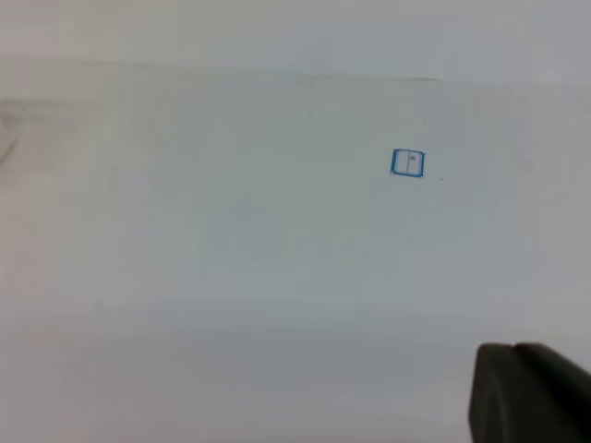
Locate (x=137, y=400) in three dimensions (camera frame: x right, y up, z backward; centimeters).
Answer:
(-7.3, -8.0, -27.8)

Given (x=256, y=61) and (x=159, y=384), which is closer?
(x=159, y=384)

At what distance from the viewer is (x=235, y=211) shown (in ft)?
1.285

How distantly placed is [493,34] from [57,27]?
0.419 meters

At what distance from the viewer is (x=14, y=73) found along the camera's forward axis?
20.38 inches

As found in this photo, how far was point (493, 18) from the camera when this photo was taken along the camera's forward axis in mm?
541

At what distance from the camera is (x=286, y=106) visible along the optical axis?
510 millimetres

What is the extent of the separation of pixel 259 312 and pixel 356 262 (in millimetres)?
78

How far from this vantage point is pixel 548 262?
0.383m

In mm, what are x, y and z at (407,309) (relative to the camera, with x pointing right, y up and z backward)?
(74, -43, -339)

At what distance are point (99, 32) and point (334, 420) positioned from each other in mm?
439

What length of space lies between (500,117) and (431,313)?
27.1 cm

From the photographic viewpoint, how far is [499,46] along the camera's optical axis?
55.9cm

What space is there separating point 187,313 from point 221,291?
0.083 feet

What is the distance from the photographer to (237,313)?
32.4 centimetres

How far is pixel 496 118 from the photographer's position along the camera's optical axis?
20.69 inches

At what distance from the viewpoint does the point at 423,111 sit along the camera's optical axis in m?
0.524

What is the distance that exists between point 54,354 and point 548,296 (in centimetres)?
29.3

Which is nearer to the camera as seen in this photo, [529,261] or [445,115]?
[529,261]

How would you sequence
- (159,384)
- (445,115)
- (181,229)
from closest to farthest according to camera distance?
(159,384), (181,229), (445,115)

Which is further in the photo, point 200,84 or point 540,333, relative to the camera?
point 200,84

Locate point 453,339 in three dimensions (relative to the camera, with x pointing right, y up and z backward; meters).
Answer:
(0.097, -0.058, -0.326)

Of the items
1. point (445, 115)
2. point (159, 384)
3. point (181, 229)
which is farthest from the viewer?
point (445, 115)
